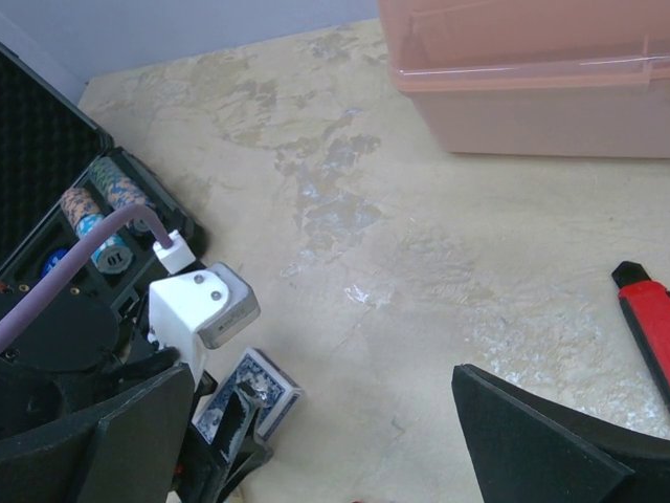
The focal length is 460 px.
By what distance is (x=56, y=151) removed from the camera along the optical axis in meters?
0.584

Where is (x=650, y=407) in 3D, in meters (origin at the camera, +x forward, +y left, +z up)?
(0.287, -0.201, -0.099)

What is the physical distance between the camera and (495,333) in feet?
1.130

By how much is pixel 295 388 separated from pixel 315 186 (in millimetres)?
209

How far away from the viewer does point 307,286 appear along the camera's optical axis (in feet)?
1.425

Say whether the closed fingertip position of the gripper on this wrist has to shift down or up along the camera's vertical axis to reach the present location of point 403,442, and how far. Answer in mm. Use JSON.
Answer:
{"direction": "down", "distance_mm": 106}

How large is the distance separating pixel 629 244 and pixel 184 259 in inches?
12.31

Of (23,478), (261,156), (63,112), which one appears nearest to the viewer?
(23,478)

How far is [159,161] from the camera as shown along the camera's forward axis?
0.617 m

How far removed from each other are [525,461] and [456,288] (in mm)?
285

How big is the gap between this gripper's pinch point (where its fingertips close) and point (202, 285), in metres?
0.149

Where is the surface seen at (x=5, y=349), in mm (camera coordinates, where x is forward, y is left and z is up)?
(187, 138, -41)

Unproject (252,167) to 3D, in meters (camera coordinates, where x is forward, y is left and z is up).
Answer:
(0.535, 0.097, 0.099)

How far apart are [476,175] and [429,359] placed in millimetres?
168

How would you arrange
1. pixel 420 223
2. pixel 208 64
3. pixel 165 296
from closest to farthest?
1. pixel 165 296
2. pixel 420 223
3. pixel 208 64

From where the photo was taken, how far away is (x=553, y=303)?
1.104 ft

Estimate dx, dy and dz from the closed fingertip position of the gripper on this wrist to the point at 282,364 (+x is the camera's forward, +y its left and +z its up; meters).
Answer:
(0.267, 0.044, -0.065)

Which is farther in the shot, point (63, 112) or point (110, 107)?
point (110, 107)

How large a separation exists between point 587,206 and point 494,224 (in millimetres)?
70

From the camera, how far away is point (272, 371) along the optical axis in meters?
0.392

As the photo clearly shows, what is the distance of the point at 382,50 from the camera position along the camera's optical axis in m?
0.520

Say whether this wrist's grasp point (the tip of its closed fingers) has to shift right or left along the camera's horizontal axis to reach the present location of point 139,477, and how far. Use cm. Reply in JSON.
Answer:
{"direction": "left", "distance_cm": 3.9}

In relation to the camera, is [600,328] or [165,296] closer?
[165,296]

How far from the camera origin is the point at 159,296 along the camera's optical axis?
272 millimetres

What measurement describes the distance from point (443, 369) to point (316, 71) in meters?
0.384

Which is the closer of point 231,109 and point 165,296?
point 165,296

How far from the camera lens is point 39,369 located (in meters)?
0.187
